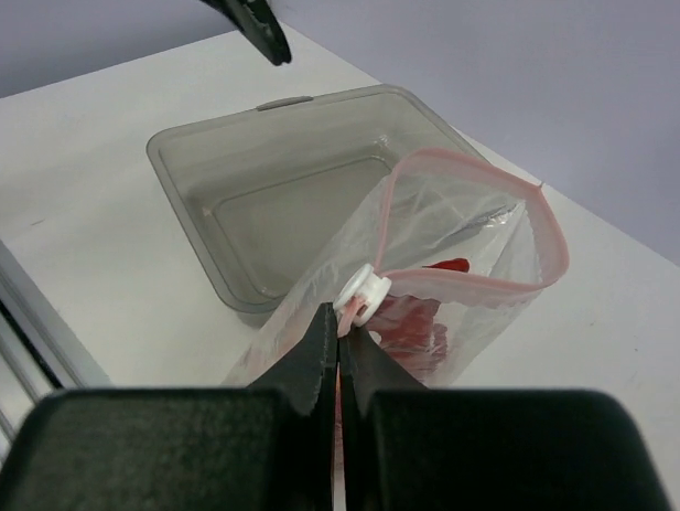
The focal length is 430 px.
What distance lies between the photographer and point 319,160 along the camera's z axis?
69.4cm

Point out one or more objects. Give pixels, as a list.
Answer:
- pink zipper (504, 286)
- white slider (365, 289)

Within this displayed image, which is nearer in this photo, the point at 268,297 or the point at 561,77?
the point at 268,297

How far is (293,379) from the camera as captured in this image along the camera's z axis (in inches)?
3.27

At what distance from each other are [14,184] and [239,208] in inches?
11.86

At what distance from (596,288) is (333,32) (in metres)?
0.713

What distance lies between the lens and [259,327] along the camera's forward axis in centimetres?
49.9

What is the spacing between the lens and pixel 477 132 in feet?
2.635

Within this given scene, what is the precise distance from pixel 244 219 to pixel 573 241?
0.505 metres

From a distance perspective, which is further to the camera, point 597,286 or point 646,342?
point 597,286

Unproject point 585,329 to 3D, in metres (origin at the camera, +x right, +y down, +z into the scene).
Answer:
(0.328, 0.098, 0.569)

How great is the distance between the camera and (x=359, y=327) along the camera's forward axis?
0.118 metres

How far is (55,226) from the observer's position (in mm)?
548

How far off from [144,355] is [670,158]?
0.742m

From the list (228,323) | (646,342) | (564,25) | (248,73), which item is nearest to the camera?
(228,323)

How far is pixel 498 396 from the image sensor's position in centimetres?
3.4

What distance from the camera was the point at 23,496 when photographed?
0.030m

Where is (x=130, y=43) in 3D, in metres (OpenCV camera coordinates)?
(-0.402, -0.406, 0.823)
